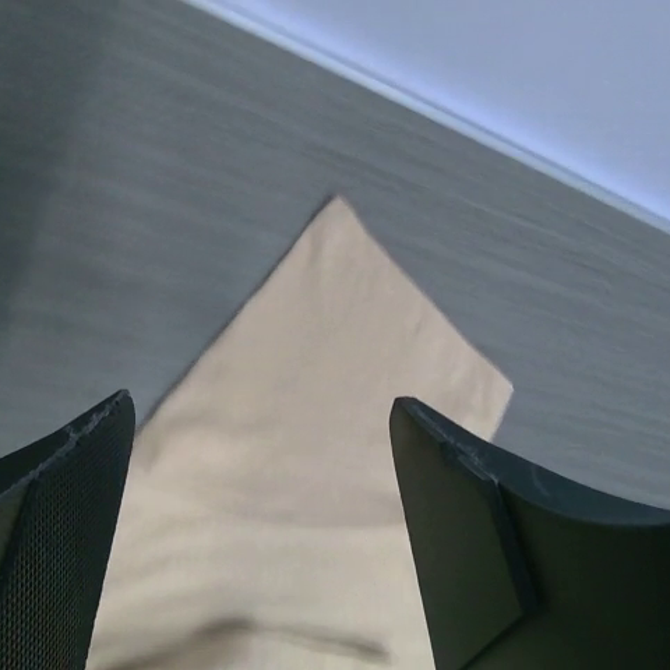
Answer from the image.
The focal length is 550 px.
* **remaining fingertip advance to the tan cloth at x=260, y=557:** 23 millimetres
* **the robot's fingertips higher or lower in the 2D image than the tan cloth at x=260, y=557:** higher
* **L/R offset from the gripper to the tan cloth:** left: 7 millimetres
